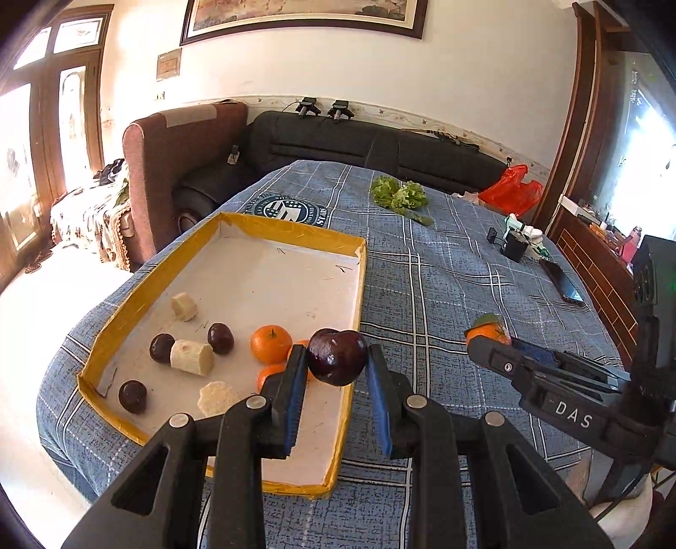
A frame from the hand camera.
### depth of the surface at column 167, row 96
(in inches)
Approximately 57.8in.

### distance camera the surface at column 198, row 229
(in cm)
Approximately 31.2cm.

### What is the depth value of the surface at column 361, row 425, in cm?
Approximately 19.7cm.

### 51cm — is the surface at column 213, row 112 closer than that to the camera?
No.

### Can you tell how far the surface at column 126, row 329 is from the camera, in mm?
Approximately 196mm.

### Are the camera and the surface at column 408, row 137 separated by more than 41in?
Yes.

